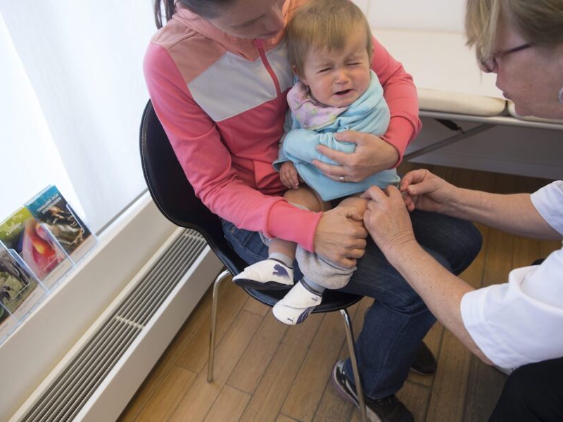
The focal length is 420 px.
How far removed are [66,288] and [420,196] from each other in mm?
1145

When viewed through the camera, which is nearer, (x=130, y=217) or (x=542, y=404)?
(x=542, y=404)

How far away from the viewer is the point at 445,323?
2.86 ft

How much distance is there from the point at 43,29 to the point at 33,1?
8cm

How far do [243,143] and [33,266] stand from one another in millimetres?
764

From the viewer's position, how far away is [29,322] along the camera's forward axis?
1238 millimetres

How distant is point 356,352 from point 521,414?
470 mm

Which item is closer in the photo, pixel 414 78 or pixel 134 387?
pixel 134 387

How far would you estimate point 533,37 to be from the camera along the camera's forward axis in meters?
0.72

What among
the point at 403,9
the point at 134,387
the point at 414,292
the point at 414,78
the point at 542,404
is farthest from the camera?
the point at 403,9

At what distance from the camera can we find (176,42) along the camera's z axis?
95 centimetres

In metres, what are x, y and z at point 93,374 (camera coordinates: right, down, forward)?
(-0.61, 0.53, 1.36)

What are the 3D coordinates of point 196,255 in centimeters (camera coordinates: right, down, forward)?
(-36, 19, 180)

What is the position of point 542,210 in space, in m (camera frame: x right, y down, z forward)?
(0.70, 0.00, 1.13)

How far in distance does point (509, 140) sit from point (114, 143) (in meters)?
2.07

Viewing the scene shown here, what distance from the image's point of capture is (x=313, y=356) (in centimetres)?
162

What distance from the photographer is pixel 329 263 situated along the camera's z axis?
1.02 m

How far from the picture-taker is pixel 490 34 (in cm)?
77

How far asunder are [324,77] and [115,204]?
984 millimetres

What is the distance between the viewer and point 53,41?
125 centimetres

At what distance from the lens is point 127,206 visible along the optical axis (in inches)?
65.7

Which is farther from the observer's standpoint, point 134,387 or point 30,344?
point 134,387

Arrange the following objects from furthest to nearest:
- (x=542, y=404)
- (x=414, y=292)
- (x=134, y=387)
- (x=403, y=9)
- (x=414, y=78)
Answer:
(x=403, y=9) > (x=414, y=78) > (x=134, y=387) > (x=414, y=292) > (x=542, y=404)
